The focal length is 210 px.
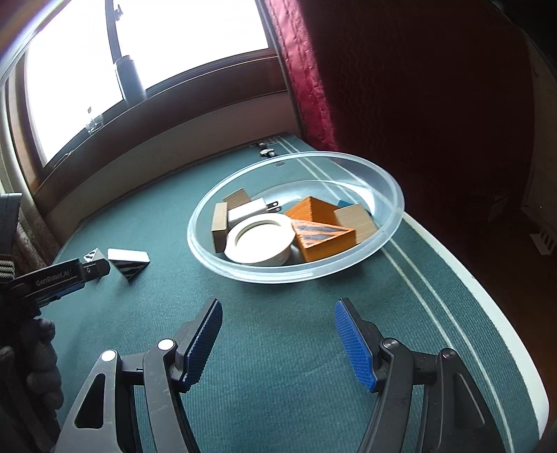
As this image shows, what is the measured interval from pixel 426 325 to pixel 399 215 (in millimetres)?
93

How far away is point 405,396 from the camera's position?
0.150ft

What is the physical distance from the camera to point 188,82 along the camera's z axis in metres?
0.408

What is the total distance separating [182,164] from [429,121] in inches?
25.46

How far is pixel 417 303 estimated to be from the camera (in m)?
0.136

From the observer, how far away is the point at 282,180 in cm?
31.4

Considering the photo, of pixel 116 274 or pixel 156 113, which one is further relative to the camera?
pixel 156 113

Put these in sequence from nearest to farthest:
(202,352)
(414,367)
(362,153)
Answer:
(414,367)
(202,352)
(362,153)

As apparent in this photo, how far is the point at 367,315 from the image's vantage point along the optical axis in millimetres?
142

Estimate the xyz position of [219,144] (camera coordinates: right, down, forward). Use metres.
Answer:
(-0.173, -0.286, 0.544)

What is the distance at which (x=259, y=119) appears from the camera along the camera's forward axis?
20.74 inches

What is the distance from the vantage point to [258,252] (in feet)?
0.591

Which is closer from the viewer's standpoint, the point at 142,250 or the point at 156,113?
the point at 142,250

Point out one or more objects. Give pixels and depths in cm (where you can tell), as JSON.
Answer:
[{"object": "orange wedge", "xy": [323, 233], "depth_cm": 16.6}, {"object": "white tape roll", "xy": [259, 244], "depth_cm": 18.9}, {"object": "clear plastic bowl", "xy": [278, 277]}]

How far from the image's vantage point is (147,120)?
43.7cm

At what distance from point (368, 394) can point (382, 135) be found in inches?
15.87

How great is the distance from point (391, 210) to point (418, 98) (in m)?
0.330

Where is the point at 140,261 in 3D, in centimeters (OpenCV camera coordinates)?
(-18.1, 2.1, 23.4)
